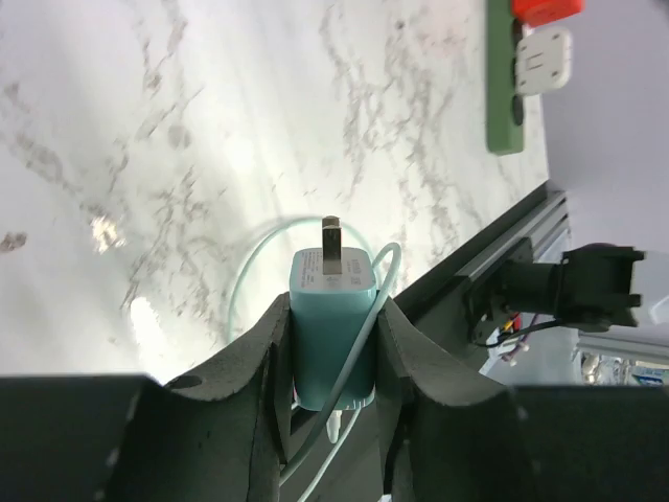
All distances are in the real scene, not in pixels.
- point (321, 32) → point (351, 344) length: 0.258 m
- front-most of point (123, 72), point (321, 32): point (123, 72)
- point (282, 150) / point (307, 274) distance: 0.167 m
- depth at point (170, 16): 0.219 m
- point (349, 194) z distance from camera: 0.322 m
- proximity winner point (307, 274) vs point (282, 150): point (307, 274)
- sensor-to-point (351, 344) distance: 0.122 m
